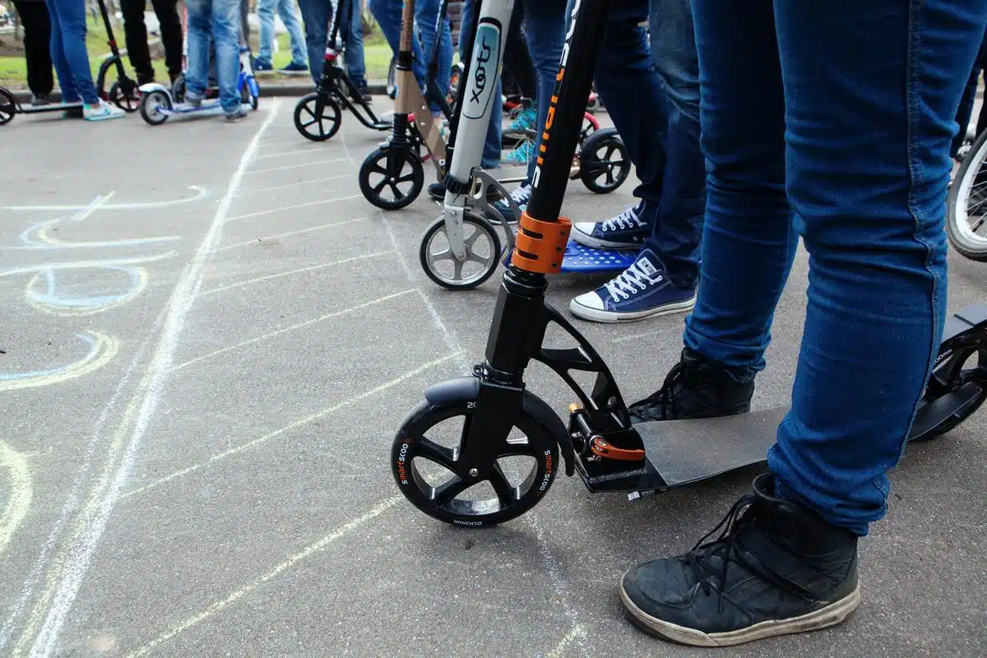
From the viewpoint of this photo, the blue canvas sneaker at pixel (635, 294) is 1.86 m away.
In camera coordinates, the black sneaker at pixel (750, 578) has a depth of 1.05 m.
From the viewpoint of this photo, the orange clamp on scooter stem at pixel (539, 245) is 1.06 m away.
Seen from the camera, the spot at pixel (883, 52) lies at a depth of 0.85 m.
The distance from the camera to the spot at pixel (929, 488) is 1.30 m.
